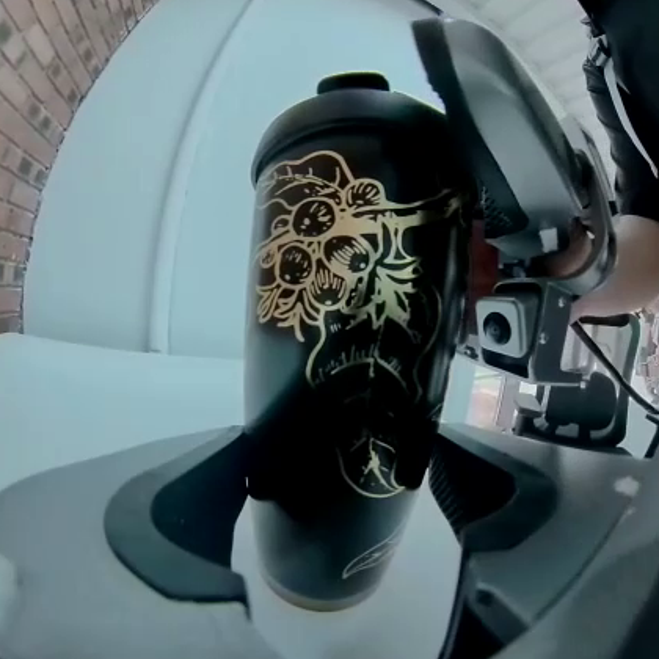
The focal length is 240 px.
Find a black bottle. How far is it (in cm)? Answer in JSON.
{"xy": [364, 193], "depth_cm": 7.1}
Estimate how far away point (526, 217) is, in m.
0.07
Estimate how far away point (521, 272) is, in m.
0.10
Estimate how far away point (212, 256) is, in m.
0.49
